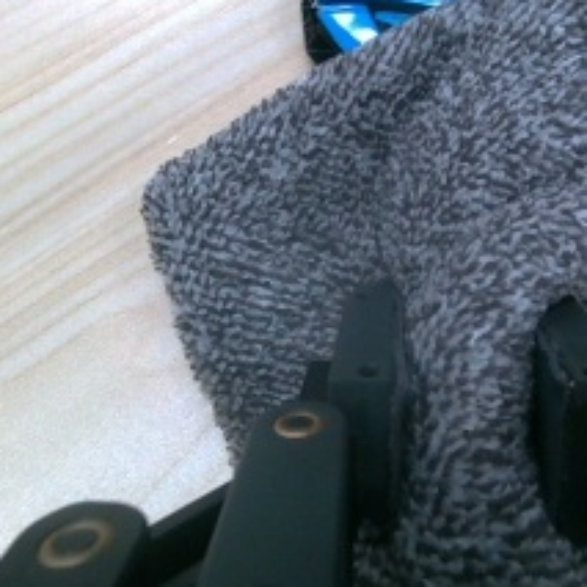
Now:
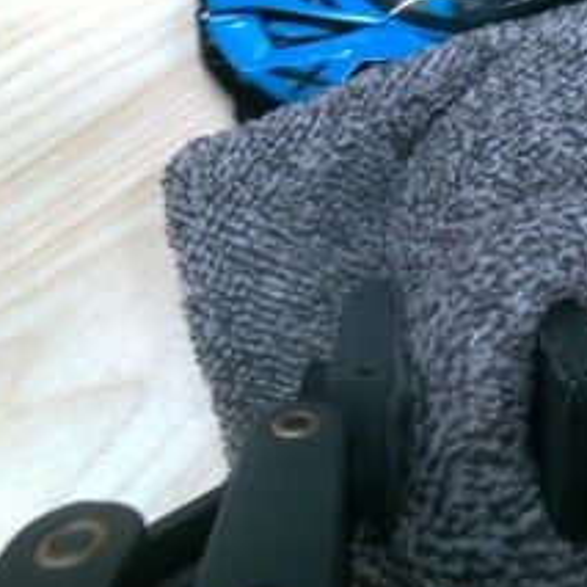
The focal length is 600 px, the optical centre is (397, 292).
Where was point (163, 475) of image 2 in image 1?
hidden
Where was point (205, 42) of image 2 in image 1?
[310, 32]
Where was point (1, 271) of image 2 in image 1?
[125, 243]
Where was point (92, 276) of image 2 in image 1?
hidden
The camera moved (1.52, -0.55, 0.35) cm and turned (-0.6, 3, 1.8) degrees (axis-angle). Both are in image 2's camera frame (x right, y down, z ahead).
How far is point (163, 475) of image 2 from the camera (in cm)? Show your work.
In image 1: hidden, so can't triangulate
Estimated depth ≈ 11.3 cm
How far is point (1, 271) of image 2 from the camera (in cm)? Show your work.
In image 1: (125, 243)
Lens distortion: small
With the camera's turn undone = (125, 243) rotated by (0.6, -3, -1.8) degrees = (84, 245)
Shift in x = 84 - 1 = 83 px
Pixels from centre = 84 - 397 = -313 px
Depth = (focal length × move right - pixels from centre × move ahead) / shift = (600 × 1.52 - (-313) × 0.35) / 83 = (912 - (-109.55)) / 83 = 1021.55 / 83 = 12.3 cm
